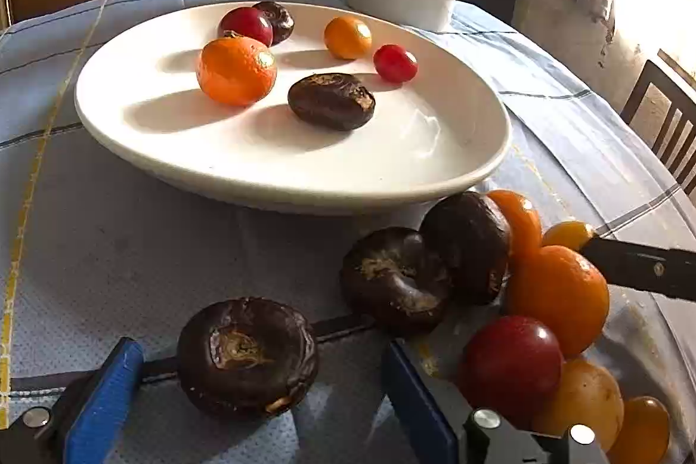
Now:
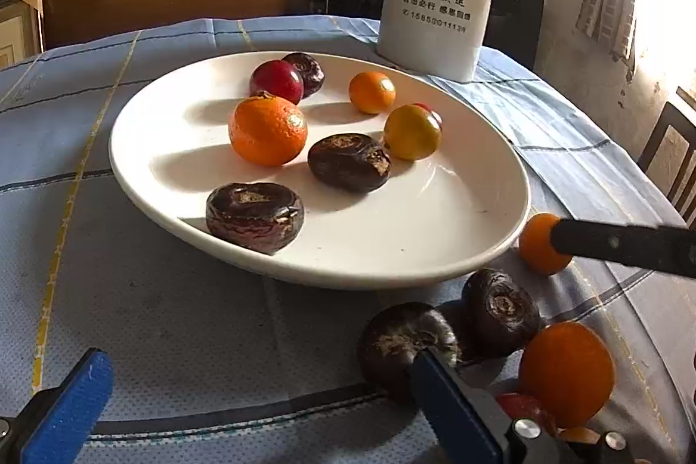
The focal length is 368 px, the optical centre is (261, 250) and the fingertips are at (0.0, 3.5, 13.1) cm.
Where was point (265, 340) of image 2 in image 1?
[239, 274]
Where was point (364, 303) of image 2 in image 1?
[343, 231]
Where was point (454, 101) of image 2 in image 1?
[429, 44]
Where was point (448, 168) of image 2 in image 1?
[427, 104]
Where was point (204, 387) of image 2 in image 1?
[176, 328]
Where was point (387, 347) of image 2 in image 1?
[371, 270]
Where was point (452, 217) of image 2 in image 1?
[434, 148]
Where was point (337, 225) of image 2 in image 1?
[317, 158]
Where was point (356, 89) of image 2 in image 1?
[331, 34]
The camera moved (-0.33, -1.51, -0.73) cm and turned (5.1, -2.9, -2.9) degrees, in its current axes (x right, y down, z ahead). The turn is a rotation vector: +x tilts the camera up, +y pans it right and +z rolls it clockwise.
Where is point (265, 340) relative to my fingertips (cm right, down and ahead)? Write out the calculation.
In image 1: (239, 274)
Lens distortion: small
With the camera's turn undone = (239, 274) rotated by (-5.1, 2.9, 2.9) degrees = (256, 306)
Shift in y = 306 - 340 = -34 px
Pixels from centre = 306 - 250 = 56 px
Depth = (focal length × move down - pixels from centre × move ahead) / shift = (368 × (-1.51) - 56 × (-0.73)) / (-34) = (-555.68 - (-40.88)) / (-34) = -514.8 / (-34) = 15.1 cm
Right of the camera = (x - centre x) × depth / focal length = (265 - 261) × 15.1 / 368 = 0.2 cm
Down from the camera = (y - centre y) × depth / focal length = (340 - 250) × 15.1 / 368 = 3.7 cm
Offset = (right, down, depth) - fingertips = (0.2, 3.7, 15.1) - (0.0, 3.5, 13.1) = (0.2, 0.2, 2.0) cm
If I closed now, would that point be between the fingertips? no
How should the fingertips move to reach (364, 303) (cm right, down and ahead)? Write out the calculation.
In image 1: (343, 231)
Lens distortion: small
With the camera's turn undone = (343, 231) rotated by (-5.1, 2.9, 2.9) degrees = (363, 268)
Shift in y = 268 - 303 = -35 px
Pixels from centre = 268 - 250 = 18 px
Depth = (focal length × move down - pixels from centre × move ahead) / shift = (368 × (-1.51) - 18 × (-0.73)) / (-35) = (-555.68 - (-13.14)) / (-35) = -542.54 / (-35) = 15.5 cm
Right of the camera ≈ 4.5 cm
Down from the camera ≈ 2.3 cm
Offset = (right, down, depth) - fingertips = (4.5, 2.3, 15.5) - (0.0, 3.5, 13.1) = (4.5, -1.2, 2.4) cm
If I closed now, would that point be between the fingertips? no
